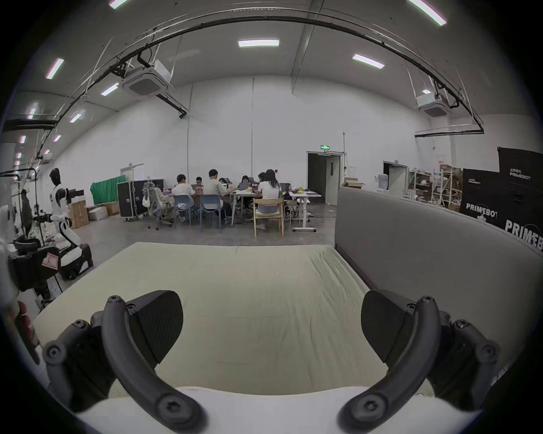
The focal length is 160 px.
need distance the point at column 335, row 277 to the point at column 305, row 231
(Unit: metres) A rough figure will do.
2.5 m
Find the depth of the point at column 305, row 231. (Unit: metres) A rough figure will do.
3.3 m
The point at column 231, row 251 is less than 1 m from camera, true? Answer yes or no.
no
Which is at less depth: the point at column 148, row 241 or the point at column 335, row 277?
the point at column 335, row 277
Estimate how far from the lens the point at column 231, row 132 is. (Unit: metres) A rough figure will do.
5.4 m
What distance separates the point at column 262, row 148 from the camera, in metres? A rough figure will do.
5.6 m
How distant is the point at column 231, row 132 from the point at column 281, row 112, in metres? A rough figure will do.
2.1 m
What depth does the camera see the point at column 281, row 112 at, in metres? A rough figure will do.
5.3 m
